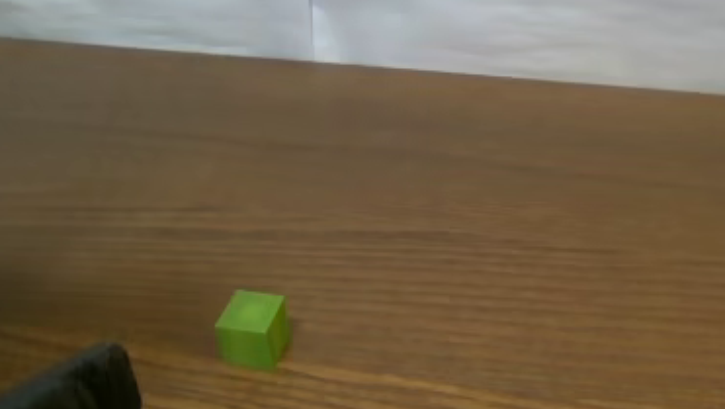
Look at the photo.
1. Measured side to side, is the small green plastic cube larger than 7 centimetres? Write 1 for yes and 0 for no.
0
